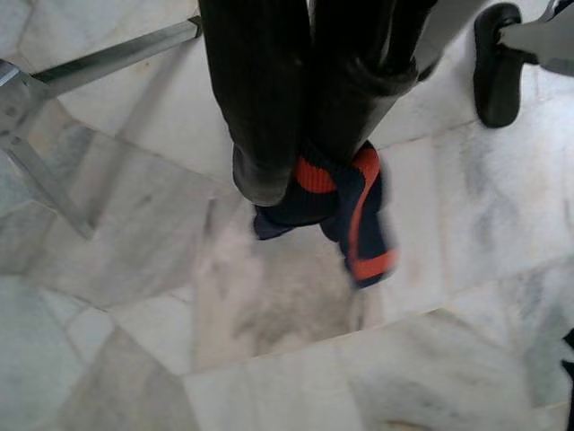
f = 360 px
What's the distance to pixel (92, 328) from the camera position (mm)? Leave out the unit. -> 636
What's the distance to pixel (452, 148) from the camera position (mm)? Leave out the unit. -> 582
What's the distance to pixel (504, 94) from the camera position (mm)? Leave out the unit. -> 542
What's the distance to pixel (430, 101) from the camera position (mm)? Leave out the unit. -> 572
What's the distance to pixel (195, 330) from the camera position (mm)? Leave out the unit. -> 632
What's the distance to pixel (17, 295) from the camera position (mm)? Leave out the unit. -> 632
